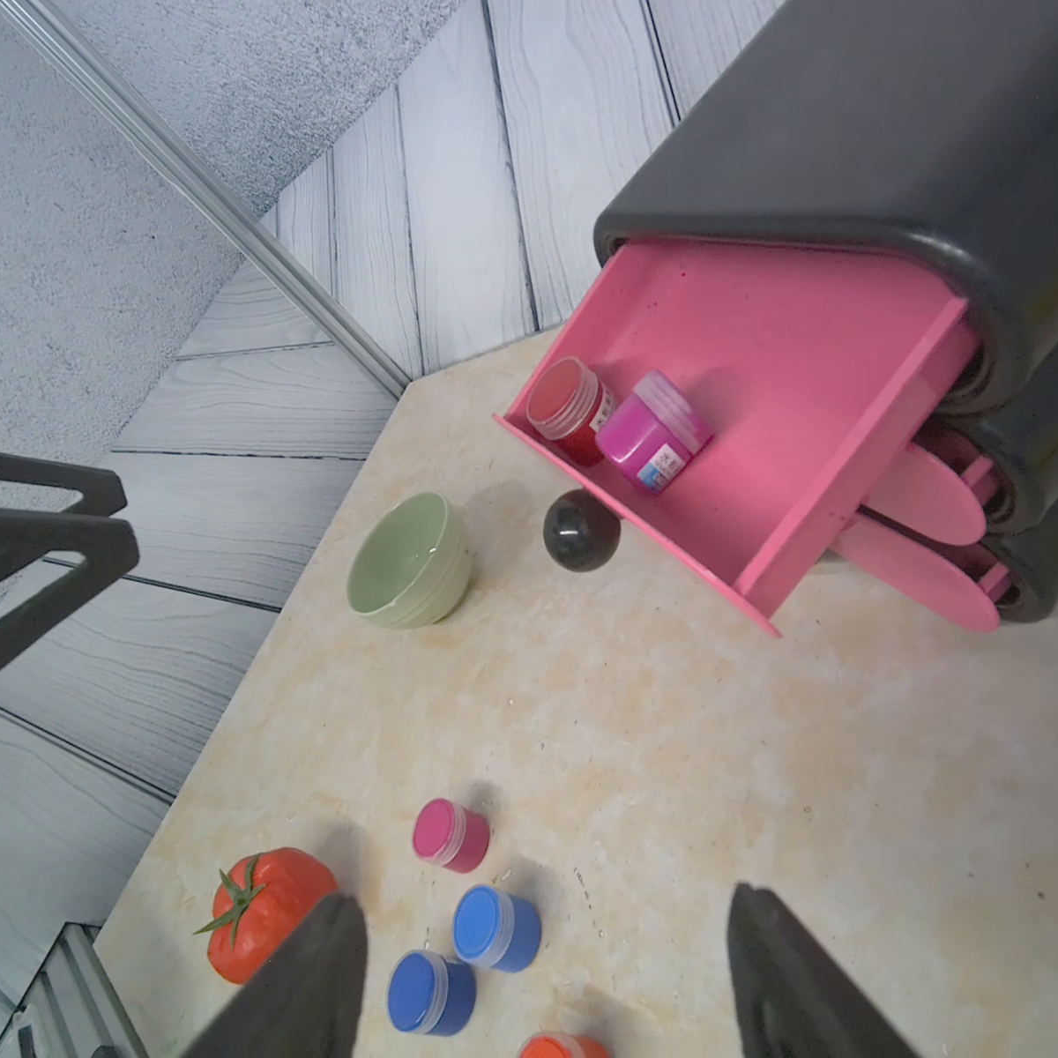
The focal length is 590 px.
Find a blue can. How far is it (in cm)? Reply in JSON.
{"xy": [498, 923], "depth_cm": 28.6}
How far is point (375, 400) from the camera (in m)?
0.84
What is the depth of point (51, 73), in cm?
61.0
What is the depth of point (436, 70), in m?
0.50
